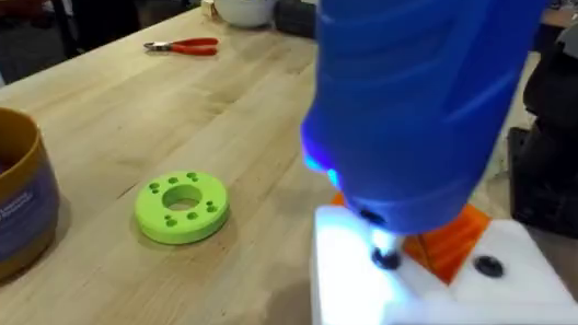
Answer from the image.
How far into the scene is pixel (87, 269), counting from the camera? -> About 34.1 cm from the camera.
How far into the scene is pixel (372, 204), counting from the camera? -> About 12.6 cm from the camera.
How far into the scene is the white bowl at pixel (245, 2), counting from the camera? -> About 79.3 cm from the camera.
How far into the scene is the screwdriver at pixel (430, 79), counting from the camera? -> About 9.6 cm from the camera.
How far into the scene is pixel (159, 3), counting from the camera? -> About 239.9 cm from the camera.
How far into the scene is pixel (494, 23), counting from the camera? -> About 9.1 cm from the camera.
